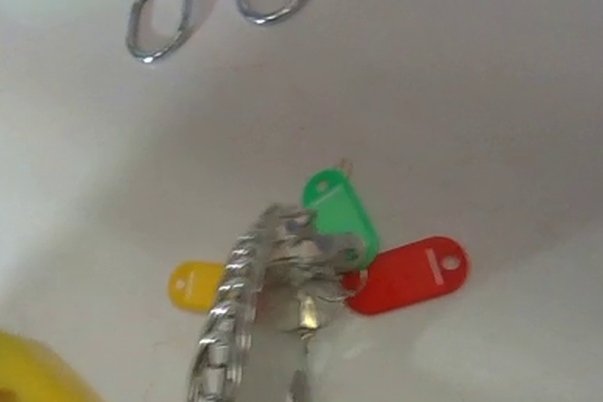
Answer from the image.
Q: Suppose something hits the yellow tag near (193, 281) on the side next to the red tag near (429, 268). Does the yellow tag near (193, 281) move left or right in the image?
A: Left
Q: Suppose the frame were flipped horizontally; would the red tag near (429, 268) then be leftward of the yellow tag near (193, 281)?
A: Yes
